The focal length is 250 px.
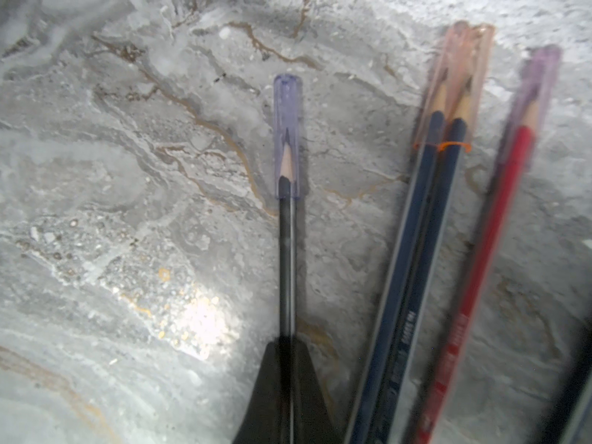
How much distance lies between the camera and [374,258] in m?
0.101

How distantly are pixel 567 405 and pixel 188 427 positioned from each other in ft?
0.477

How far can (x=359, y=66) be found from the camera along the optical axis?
0.105 meters

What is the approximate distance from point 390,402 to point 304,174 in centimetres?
8.9

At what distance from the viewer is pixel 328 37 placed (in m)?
0.106

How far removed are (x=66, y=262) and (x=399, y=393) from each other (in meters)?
0.145

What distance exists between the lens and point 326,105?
10.4cm

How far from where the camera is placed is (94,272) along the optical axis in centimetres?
10.4

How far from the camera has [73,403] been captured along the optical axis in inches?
4.02

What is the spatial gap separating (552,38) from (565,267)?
0.287 ft

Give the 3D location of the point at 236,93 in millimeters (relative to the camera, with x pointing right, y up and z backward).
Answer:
(-26, 52, -106)

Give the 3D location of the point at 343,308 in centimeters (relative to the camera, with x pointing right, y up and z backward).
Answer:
(1.9, -3.2, -10.0)

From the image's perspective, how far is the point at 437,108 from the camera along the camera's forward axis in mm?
103

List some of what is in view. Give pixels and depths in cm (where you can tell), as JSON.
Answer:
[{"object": "black pencil", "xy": [285, 262], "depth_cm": 10.1}, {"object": "clear cap", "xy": [286, 134]}]

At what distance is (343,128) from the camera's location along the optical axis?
10.4cm
